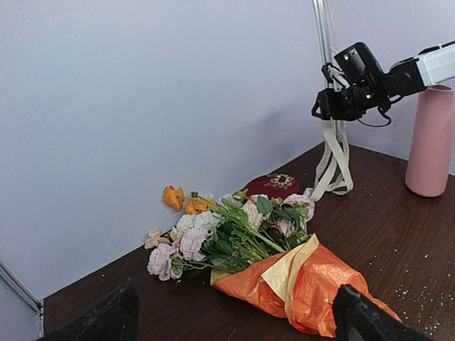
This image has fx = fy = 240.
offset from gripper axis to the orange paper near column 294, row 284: right: 9 cm and down: 19 cm
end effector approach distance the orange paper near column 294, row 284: 17 cm
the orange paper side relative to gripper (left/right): right
